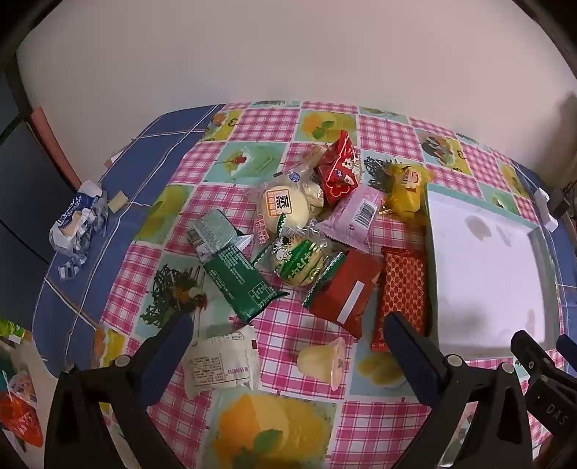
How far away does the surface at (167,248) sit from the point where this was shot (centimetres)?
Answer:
Approximately 27.2 centimetres.
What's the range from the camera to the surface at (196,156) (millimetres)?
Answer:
Maybe 385 millimetres.
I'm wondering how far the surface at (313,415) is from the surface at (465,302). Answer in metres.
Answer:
It's about 0.216 metres.
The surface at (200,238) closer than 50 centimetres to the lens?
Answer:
yes
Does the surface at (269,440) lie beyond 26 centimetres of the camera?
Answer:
no
